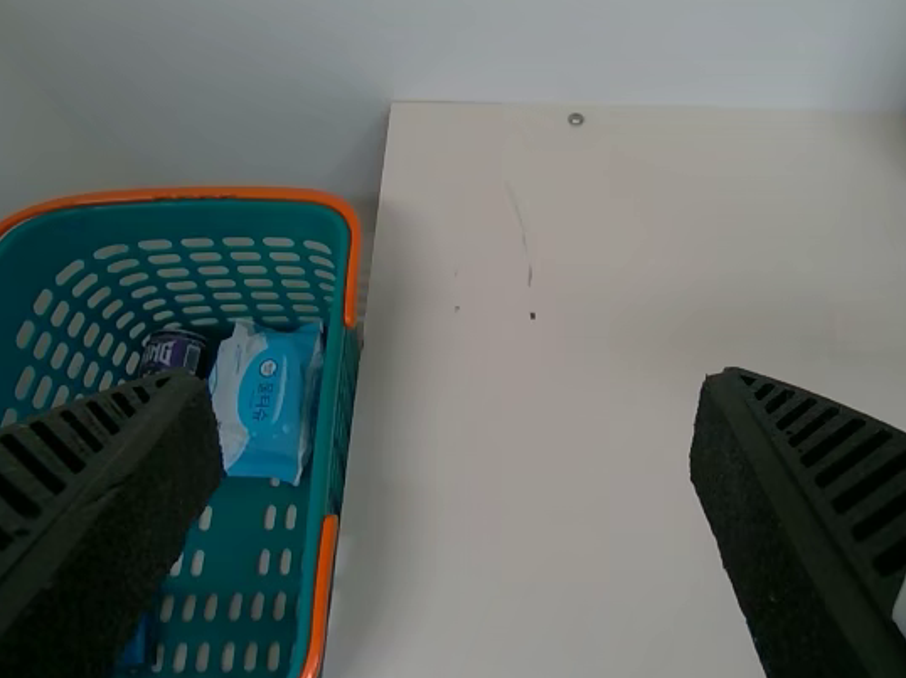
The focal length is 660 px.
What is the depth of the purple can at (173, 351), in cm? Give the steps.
Physical span ~ 5.3 cm
Opposite edges: (143, 351), (206, 351)
Apparent span = 206 - 143 = 63 px
Depth = focal length * physical span / apparent span = 660 * 5.3 / 63 = 55.5 cm
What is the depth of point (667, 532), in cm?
42.8
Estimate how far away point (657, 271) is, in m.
0.521
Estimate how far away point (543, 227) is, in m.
0.540
